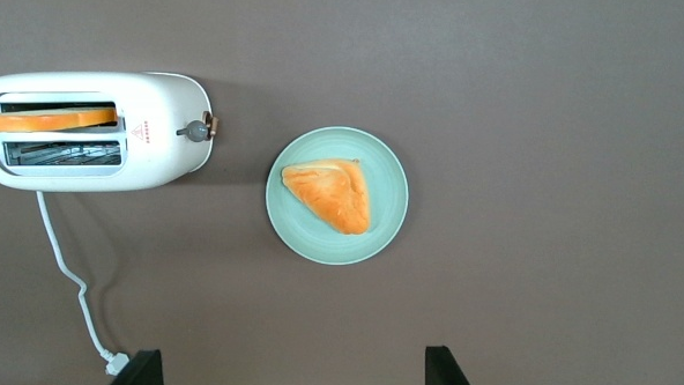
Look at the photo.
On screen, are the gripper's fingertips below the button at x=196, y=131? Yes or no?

Yes.

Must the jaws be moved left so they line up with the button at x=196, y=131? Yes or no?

yes

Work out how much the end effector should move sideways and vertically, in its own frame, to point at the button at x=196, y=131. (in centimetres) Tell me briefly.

Shift 13.6cm left and 7.5cm up.

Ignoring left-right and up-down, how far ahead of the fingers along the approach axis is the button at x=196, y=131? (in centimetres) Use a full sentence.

To be level with the button at x=196, y=131, the gripper must still advance 35.1cm.

